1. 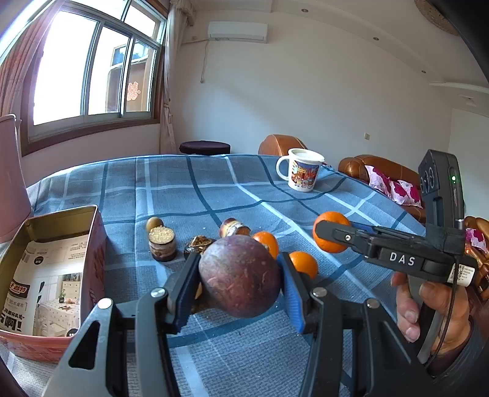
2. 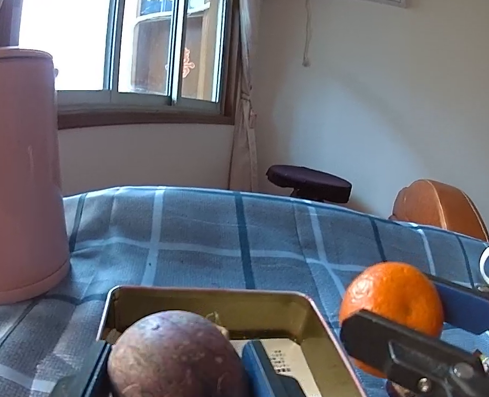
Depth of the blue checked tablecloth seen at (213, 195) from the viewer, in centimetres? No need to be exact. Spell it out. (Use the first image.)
thirty-nine centimetres
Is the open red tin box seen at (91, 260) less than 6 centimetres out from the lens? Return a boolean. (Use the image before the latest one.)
false
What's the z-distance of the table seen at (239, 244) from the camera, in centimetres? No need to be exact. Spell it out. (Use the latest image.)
thirty-seven centimetres
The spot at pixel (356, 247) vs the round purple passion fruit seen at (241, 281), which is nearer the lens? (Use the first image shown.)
the round purple passion fruit seen at (241, 281)
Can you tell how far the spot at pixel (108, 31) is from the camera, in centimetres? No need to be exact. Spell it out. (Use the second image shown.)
one hundred twenty-five centimetres
